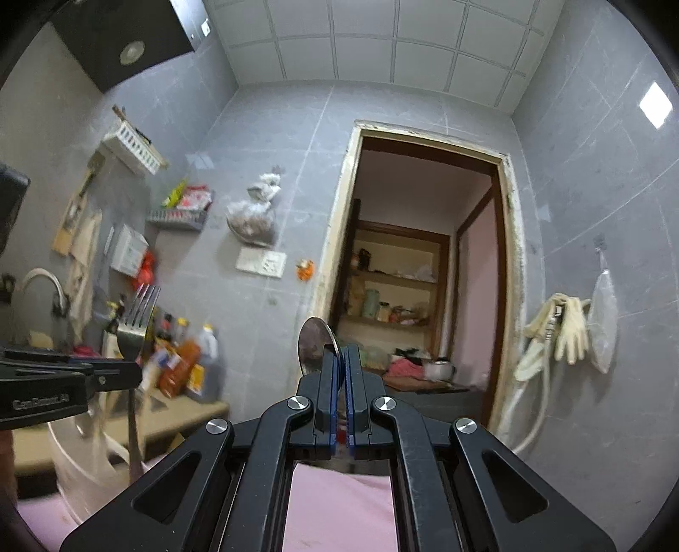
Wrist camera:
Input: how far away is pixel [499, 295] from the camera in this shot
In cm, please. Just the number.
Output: 91.4
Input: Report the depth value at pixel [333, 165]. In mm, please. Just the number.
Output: 964
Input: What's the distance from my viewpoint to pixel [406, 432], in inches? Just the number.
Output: 2.5
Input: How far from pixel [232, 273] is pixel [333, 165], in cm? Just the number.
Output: 56.7
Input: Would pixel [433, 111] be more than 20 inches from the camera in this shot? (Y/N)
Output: Y
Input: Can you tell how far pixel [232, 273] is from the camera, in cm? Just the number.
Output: 87.3
